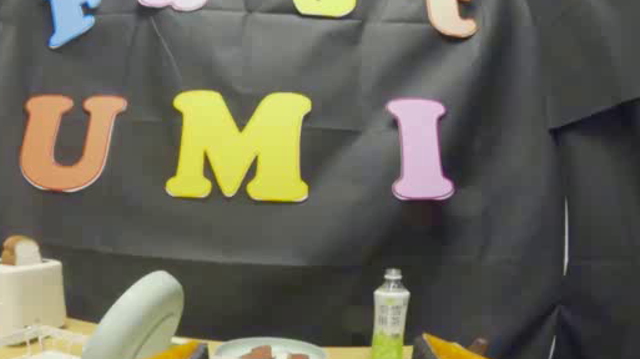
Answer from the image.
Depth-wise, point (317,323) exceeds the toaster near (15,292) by 38 cm.
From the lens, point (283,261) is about 93 cm away.
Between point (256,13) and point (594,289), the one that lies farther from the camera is point (256,13).
